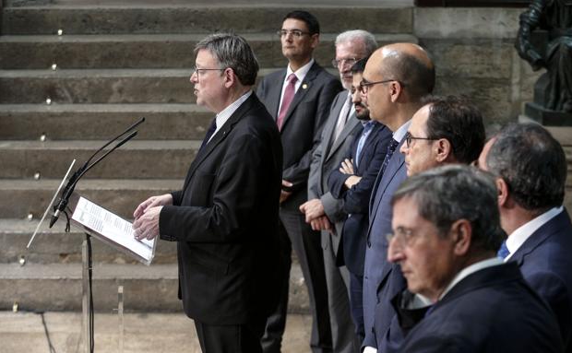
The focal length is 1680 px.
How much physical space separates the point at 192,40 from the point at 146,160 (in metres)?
1.56

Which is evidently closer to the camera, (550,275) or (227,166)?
(550,275)

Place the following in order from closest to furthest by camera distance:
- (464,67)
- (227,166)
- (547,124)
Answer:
(227,166) → (547,124) → (464,67)

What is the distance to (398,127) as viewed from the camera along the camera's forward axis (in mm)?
6273

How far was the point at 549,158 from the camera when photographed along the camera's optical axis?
472 centimetres

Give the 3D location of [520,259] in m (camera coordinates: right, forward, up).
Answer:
(0.66, 4.68, -0.23)

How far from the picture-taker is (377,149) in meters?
7.62

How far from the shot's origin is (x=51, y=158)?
1180 cm

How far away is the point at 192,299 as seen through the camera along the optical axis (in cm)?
687

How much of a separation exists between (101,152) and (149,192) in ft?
2.04

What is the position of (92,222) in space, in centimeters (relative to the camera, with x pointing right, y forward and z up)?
(-80, 694, -19)

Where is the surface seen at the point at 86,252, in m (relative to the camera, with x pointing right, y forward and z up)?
(-0.87, 7.32, -0.33)

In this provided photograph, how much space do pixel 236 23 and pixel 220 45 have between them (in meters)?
6.52

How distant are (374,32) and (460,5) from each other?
2.35 feet

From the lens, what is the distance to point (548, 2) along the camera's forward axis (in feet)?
35.9

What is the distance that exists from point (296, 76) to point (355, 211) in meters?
2.11

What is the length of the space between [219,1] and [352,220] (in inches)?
295

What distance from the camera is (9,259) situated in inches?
436

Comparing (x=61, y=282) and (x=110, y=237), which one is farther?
(x=61, y=282)

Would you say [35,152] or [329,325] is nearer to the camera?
[329,325]

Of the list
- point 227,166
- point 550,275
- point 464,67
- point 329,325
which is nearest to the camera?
point 550,275

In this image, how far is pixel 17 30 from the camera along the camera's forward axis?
13372 millimetres

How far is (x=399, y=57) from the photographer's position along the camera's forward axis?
20.6ft
